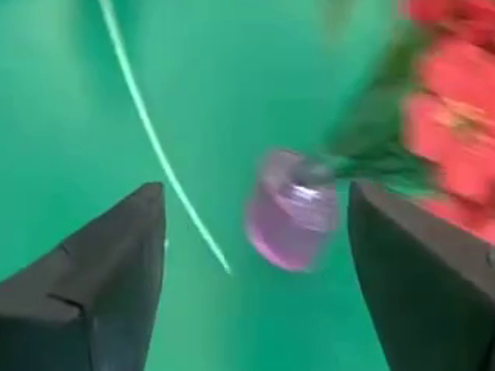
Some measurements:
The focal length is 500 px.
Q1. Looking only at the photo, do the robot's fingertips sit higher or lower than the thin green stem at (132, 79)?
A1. lower

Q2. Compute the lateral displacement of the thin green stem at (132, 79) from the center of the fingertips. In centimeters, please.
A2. 8.5cm to the left

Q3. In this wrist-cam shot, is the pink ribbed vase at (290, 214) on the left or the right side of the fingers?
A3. right

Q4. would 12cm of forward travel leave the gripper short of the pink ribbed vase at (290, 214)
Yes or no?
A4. yes

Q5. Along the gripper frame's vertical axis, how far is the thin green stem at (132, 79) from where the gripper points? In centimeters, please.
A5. 7.4cm down

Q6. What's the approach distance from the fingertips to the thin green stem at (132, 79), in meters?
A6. roughly 0.364m

